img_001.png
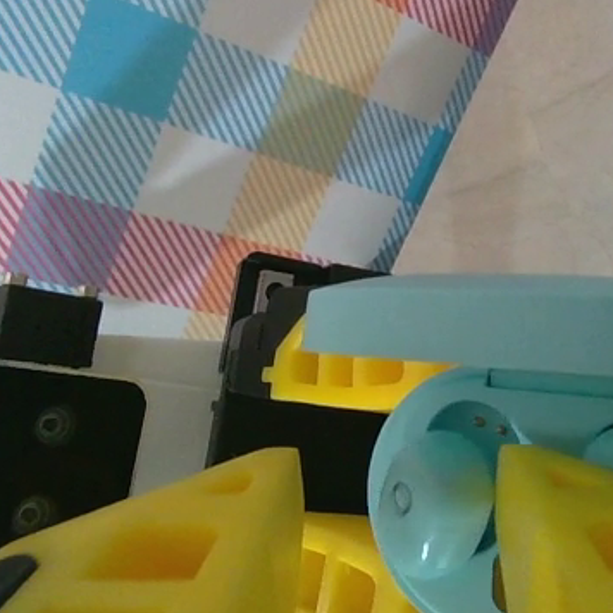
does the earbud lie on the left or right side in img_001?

right

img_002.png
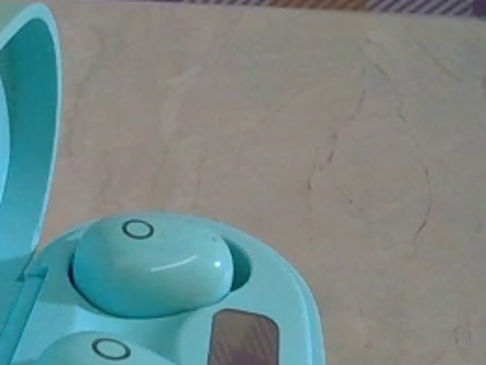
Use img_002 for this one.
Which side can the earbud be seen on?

left

